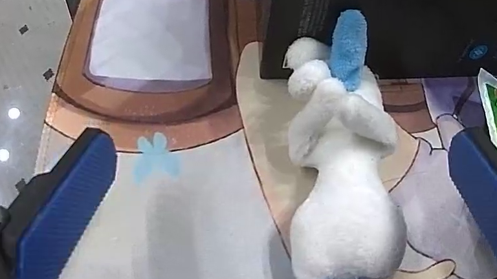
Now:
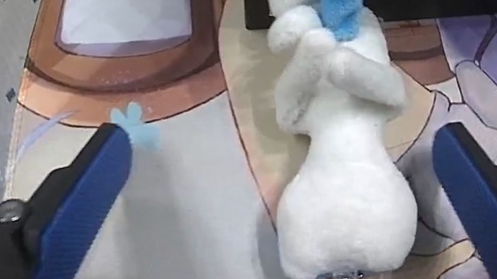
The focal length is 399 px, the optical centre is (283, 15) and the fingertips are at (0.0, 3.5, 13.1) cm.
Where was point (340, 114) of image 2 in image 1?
[345, 149]
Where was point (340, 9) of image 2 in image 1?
[346, 65]
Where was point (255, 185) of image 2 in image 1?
[268, 209]
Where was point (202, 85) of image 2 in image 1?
[221, 123]
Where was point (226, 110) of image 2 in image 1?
[242, 145]
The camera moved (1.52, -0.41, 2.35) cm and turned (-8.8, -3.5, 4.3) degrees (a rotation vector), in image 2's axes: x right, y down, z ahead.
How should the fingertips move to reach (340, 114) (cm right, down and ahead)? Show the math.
Match in image 1: (345, 149)
Lens distortion: small
Corrected for the turn = (345, 149) rotated by (8.8, 3.5, -4.3) degrees = (375, 79)
Disparity in x = 375 − 340 = 35 px
Pixels from centre = 375 − 283 = 92 px
Depth = (focal length × move right − pixels from centre × move ahead) / disparity = (399 × 1.52 − 92 × 2.35) / 35 = (606.48 − 216.2) / 35 = 390.28 / 35 = 11.2 cm
Right of the camera = (x − centre x) × depth / focal length = (340 − 283) × 11.2 / 399 = 1.6 cm
Down from the camera = (y − centre y) × depth / focal length = (114 − 15) × 11.2 / 399 = 2.8 cm
From the fingertips = (right, down, depth) − fingertips = (1.6, 2.8, 11.2) − (0.0, 3.5, 13.1) = (1.6, -0.7, -1.9) cm
If I closed now, would that point be between the fingertips? maybe
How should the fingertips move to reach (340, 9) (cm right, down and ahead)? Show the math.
Match in image 1: (346, 65)
Lens distortion: small
Corrected for the turn = (346, 65) rotated by (8.8, 3.5, -4.3) degrees = (372, -2)
Disparity in x = 372 − 340 = 32 px
Pixels from centre = 372 − 283 = 89 px
Depth = (focal length × move right − pixels from centre × move ahead) / disparity = (399 × 1.52 − 89 × 2.35) / 32 = (606.48 − 209.15) / 32 = 397.33 / 32 = 12.4 cm
Right of the camera = (x − centre x) × depth / focal length = (340 − 283) × 12.4 / 399 = 1.8 cm
Down from the camera = (y − centre y) × depth / focal length = (9 − 15) × 12.4 / 399 = -0.2 cm
From the fingertips = (right, down, depth) − fingertips = (1.8, -0.2, 12.4) − (0.0, 3.5, 13.1) = (1.8, -3.7, -0.7) cm
If I closed now, would that point be between the fingertips? no
